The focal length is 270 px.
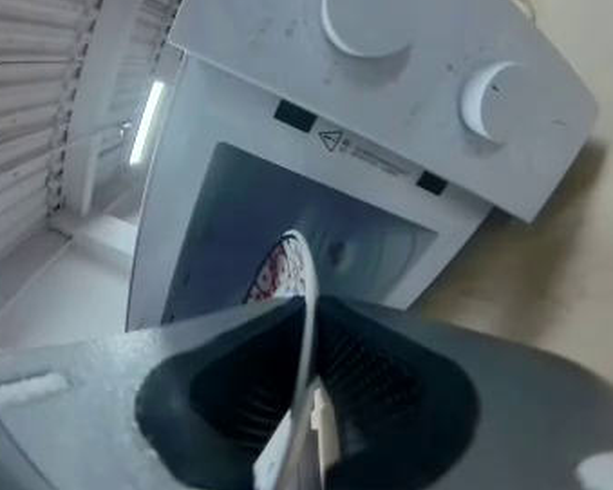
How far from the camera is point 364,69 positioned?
92 millimetres

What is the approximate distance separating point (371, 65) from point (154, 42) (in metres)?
4.507

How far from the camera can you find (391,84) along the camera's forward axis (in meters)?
0.096

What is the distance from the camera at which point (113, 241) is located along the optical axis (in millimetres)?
2927

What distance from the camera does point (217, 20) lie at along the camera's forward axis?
0.079 m

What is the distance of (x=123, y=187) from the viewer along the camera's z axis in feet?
12.539

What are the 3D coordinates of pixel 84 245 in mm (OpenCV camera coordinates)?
(-2622, 145, 2833)

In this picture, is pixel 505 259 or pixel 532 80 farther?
pixel 505 259

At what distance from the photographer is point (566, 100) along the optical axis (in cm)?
9.7

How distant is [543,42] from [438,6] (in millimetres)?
61

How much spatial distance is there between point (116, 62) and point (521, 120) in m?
3.192

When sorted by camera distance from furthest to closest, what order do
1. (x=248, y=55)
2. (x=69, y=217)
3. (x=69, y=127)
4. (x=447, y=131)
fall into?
1. (x=69, y=217)
2. (x=69, y=127)
3. (x=447, y=131)
4. (x=248, y=55)

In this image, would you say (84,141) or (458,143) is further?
(84,141)

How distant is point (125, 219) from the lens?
137.41 inches

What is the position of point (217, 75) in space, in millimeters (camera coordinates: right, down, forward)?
(-43, -77, 107)

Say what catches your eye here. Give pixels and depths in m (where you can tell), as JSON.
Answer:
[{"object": "microwave", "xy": [360, 55], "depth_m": 0.087}, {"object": "plate", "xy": [292, 290]}]

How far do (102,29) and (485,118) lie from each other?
323.0 cm

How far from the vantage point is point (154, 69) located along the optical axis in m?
3.384
